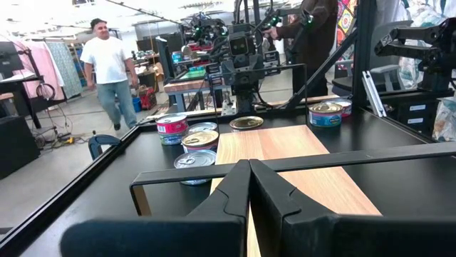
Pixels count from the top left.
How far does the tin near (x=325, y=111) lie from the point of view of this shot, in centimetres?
61.4 cm
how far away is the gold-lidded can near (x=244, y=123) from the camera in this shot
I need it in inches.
25.0 in
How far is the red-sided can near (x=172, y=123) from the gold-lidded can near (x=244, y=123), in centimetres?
19.7 cm
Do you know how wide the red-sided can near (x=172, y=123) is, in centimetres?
8.3 cm
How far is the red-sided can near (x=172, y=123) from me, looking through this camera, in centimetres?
62.3 cm
